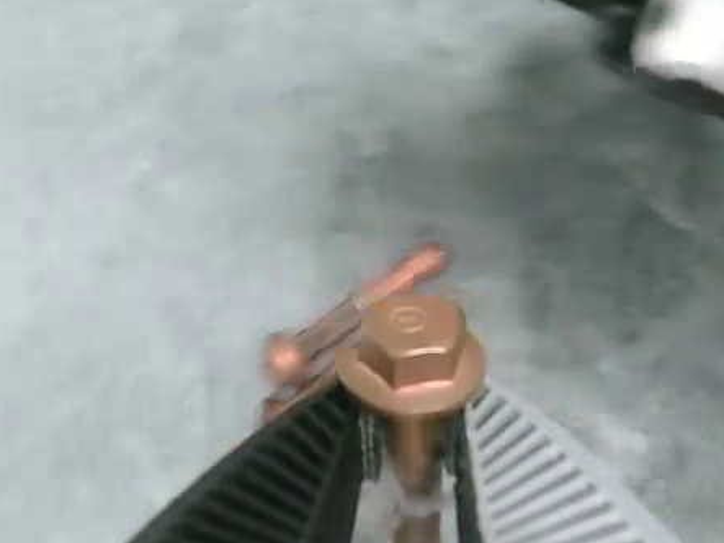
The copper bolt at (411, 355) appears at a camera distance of 11.3 cm.
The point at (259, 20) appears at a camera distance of 25.2 cm.
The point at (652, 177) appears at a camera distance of 20.8 cm.
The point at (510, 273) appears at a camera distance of 23.0 cm.
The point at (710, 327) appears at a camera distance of 20.8 cm.
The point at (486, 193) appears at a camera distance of 22.9 cm.
